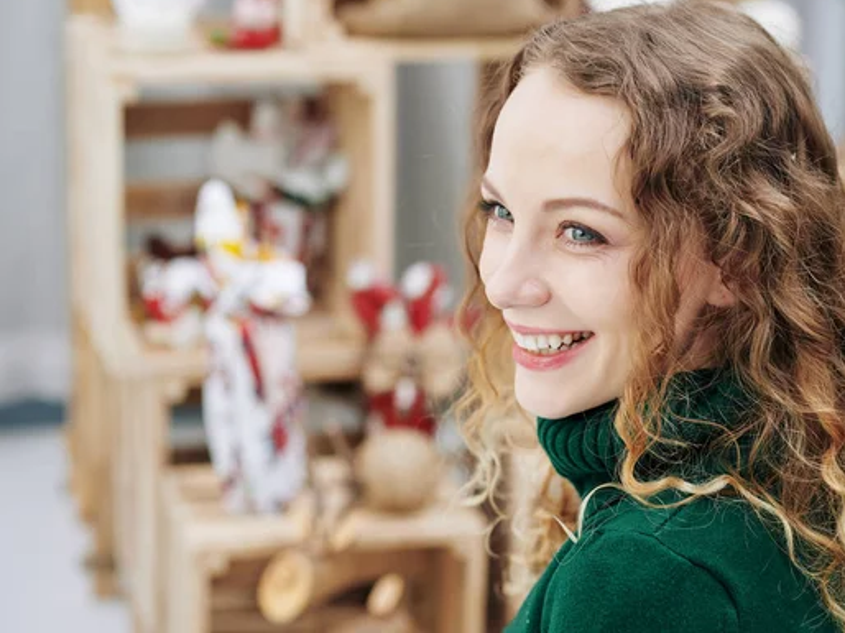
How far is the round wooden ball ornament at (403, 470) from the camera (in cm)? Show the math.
Edge pixels: (353, 467), (442, 467)
Physical span: about 11.6 cm
Apparent span = 442 - 353 = 89 px
Focal length: about 1500 px
Depth = focal length * physical span / apparent span = 1500 * 11.6 / 89 = 195.5 cm
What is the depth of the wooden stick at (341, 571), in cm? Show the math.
Edge pixels: (257, 586), (404, 586)
Physical span: about 18.9 cm
Apparent span = 404 - 257 = 147 px
Depth = focal length * physical span / apparent span = 1500 * 18.9 / 147 = 192.9 cm
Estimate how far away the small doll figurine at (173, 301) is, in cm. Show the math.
Edge pixels: (178, 257), (178, 347)
Physical span: about 12.9 cm
Apparent span = 347 - 257 = 90 px
Depth = focal length * physical span / apparent span = 1500 * 12.9 / 90 = 215.0 cm
